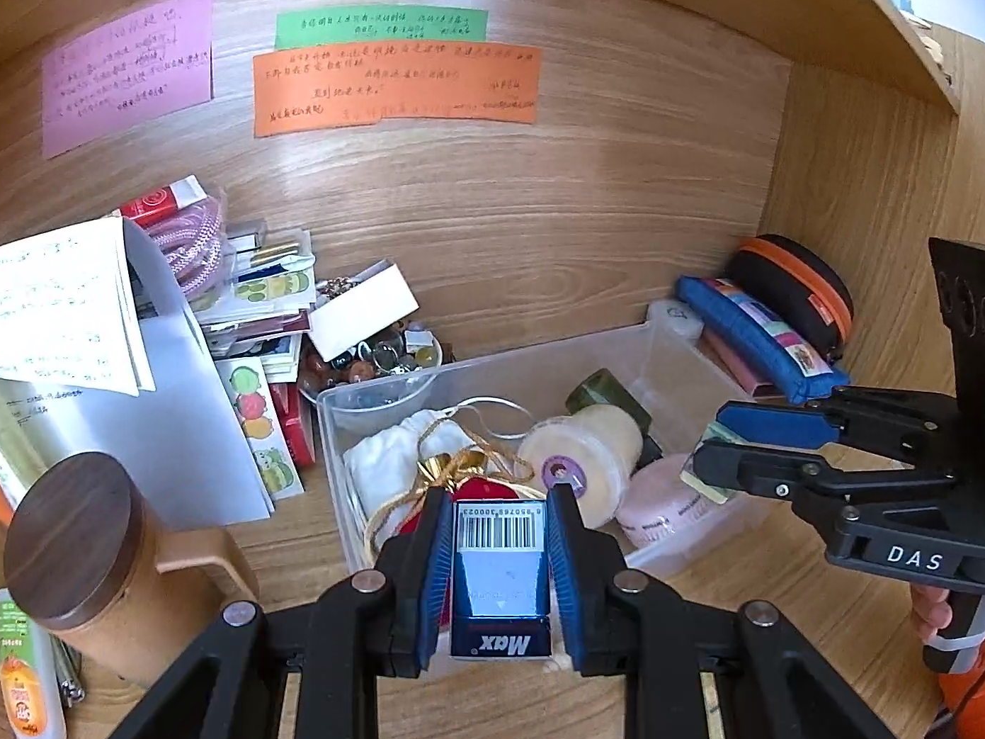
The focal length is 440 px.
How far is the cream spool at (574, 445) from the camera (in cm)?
24.1
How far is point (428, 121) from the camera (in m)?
0.266
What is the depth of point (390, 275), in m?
0.260
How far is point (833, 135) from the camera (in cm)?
30.1
